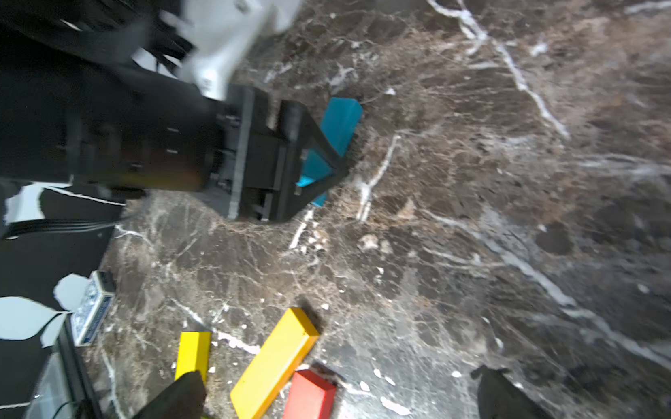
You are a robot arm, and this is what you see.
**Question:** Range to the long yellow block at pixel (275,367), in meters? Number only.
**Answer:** 0.203

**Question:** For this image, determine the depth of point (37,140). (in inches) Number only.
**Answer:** 4.0

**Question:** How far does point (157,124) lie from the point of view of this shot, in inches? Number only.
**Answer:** 5.1

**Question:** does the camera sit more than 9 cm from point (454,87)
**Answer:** yes

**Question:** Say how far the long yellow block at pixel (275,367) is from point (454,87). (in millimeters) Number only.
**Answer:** 239

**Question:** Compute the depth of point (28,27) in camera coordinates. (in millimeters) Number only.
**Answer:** 90

